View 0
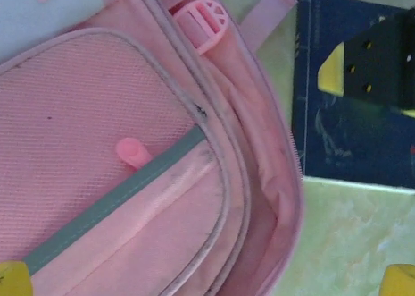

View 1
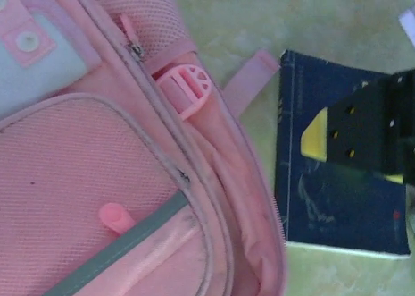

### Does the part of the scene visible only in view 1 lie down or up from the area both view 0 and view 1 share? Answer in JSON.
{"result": "up"}

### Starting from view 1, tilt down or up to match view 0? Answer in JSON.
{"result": "down"}

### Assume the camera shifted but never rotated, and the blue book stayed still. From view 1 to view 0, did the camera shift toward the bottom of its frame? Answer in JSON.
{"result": "yes"}

